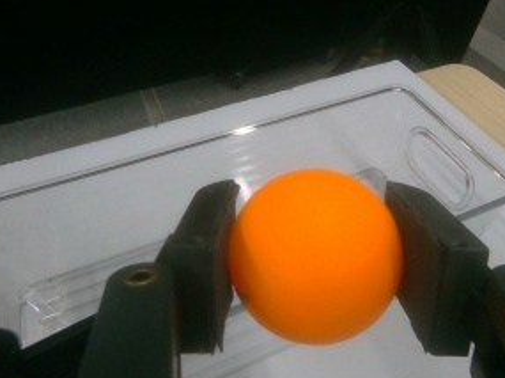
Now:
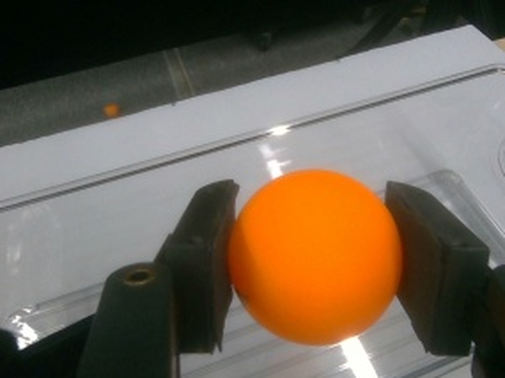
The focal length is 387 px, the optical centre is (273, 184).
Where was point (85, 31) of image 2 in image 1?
[66, 73]
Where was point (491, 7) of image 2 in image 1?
[439, 47]
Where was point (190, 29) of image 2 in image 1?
[166, 70]
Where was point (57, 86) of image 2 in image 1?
[36, 125]
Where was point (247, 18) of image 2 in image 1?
[219, 59]
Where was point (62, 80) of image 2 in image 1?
[41, 120]
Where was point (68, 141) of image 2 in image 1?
[67, 156]
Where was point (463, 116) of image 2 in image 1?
[376, 123]
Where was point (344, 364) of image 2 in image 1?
hidden
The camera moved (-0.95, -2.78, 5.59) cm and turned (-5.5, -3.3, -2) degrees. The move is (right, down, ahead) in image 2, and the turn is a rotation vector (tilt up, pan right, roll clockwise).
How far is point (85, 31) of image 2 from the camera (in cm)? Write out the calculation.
Same point in image 1: (66, 73)
Lens distortion: small
Without the rotation = (66, 73) rotated by (5.5, 3.3, 2) degrees = (92, 28)
Disparity in x = 92 − 85 = 7 px, too small to triangulate
Depth ≈ 110.1 cm
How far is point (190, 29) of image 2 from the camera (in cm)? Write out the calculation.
Same point in image 1: (166, 70)
Lens distortion: small
Without the rotation = (166, 70) rotated by (5.5, 3.3, 2) degrees = (191, 27)
Disparity in y = 27 − 29 = -2 px, too small to triangulate
Depth ≈ 118.9 cm
